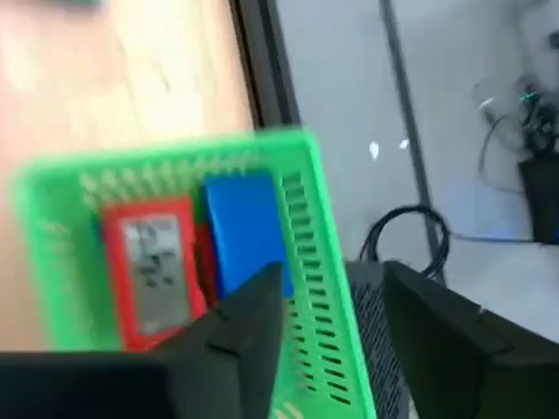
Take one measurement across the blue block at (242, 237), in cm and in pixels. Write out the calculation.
Physical span ~ 3.2 cm
Edge pixels: (215, 241), (281, 233)
Span in pixels = sqrt((281 - 215)**2 + (241 - 233)**2) = 66 px
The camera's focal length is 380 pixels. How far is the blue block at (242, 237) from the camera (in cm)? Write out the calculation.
Distance = focal length * physical span / span in pixels = 380 * 3.2 / 66 = 18.4 cm
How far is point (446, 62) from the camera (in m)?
1.583
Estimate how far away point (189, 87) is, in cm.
20.0
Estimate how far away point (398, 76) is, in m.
1.430
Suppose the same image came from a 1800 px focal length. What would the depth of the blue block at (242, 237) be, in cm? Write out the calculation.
Distance = focal length * physical span / span in pixels = 1800 * 3.2 / 66 = 87.3 cm
